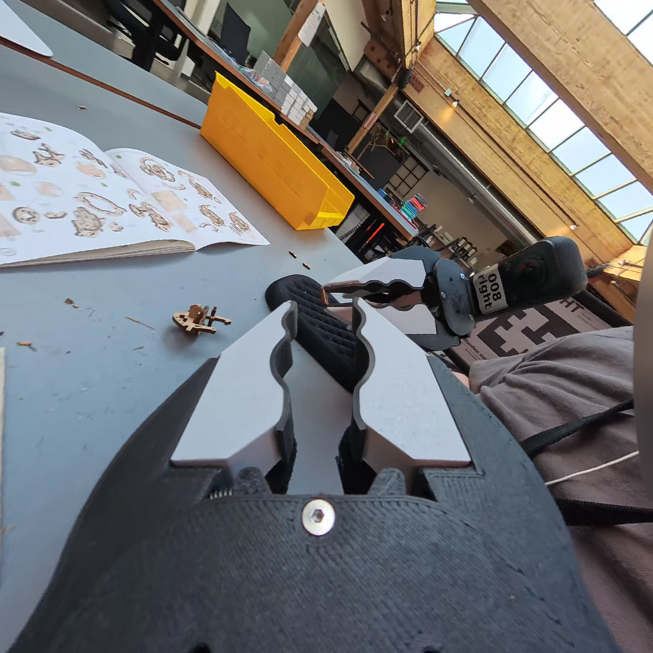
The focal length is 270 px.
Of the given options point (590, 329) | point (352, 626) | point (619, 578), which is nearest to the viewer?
point (352, 626)

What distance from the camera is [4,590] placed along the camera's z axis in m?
0.092

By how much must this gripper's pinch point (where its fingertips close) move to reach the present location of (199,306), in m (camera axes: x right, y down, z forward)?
(-0.098, -0.001, 0.060)

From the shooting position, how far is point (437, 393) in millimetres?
80

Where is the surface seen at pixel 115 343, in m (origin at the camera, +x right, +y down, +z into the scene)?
(-0.130, 0.011, 0.169)

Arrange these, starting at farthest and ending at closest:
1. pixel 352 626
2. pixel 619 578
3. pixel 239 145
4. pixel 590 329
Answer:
pixel 590 329
pixel 239 145
pixel 619 578
pixel 352 626

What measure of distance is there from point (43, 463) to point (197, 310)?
0.116 m

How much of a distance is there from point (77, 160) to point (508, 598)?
1.151 ft

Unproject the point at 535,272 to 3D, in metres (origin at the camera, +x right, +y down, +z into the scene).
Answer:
(0.157, -0.040, 0.206)

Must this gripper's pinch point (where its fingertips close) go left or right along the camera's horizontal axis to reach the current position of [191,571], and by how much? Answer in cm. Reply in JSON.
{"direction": "left", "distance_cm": 2.1}

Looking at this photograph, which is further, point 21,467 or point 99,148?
point 99,148

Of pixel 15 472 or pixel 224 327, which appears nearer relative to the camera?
pixel 15 472

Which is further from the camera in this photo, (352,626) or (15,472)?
(15,472)

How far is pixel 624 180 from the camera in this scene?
16.264 feet

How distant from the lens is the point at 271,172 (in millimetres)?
507

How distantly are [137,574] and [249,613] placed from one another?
0.019 metres

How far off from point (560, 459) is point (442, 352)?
598mm

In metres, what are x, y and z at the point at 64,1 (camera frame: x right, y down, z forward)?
(-2.533, -3.140, 2.645)

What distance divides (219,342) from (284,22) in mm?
7247

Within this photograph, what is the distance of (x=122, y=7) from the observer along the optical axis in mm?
2051

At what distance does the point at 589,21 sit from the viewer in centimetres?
287.1

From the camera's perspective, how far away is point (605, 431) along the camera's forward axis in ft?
0.708

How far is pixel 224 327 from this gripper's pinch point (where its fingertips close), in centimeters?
12.5

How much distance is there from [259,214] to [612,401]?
499 millimetres

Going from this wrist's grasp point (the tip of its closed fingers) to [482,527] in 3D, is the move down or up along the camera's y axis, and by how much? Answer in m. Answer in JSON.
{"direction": "down", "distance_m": 0.052}

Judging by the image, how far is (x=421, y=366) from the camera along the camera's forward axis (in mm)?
90

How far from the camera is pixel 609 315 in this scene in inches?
22.10
